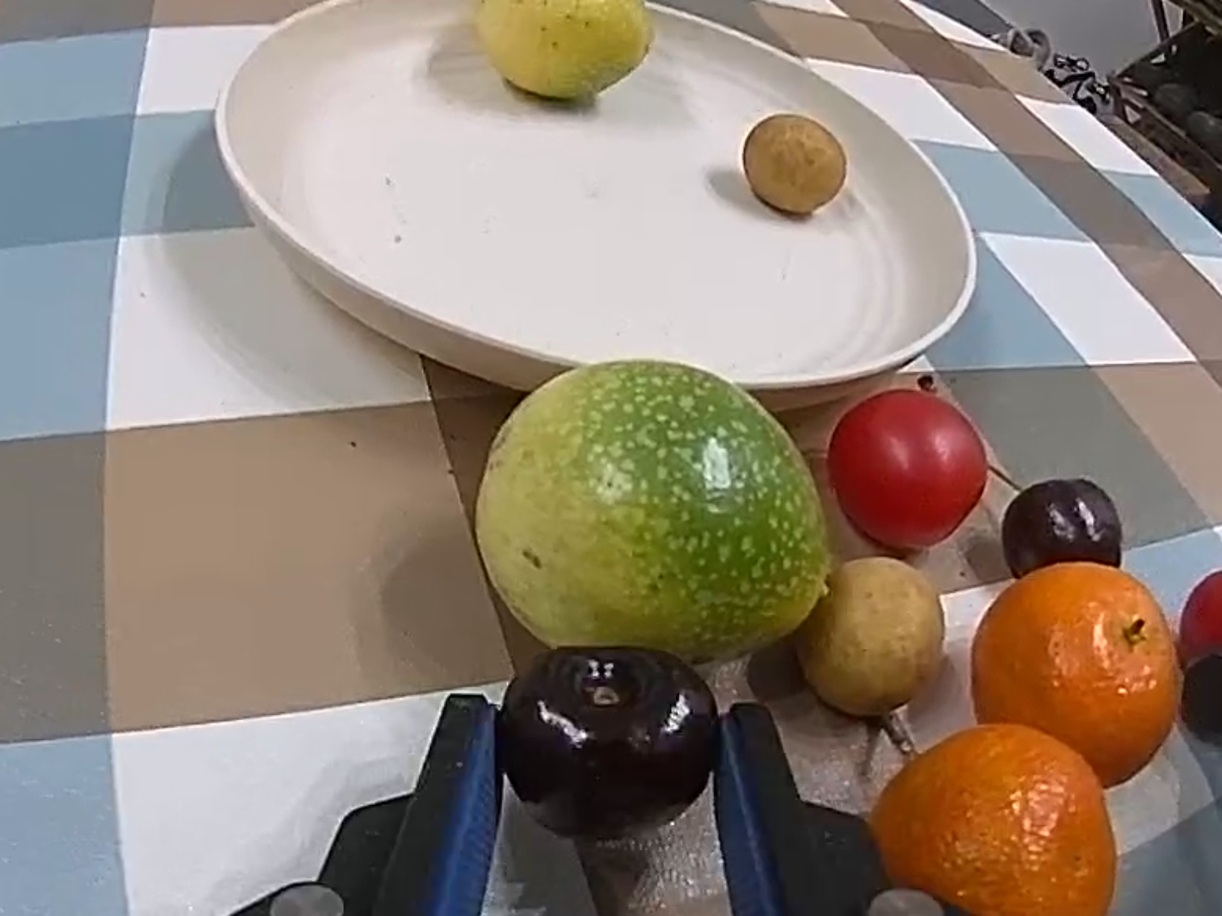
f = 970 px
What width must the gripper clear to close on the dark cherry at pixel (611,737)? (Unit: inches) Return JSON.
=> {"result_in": 1.1}
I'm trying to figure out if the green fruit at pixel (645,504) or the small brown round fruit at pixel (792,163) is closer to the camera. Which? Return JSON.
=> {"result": "green fruit"}
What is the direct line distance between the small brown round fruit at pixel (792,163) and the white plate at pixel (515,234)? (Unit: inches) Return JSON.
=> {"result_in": 3.2}
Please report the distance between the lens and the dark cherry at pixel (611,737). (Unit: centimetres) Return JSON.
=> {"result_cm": 11.2}
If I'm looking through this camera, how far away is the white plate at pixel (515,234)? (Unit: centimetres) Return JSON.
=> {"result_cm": 23.0}
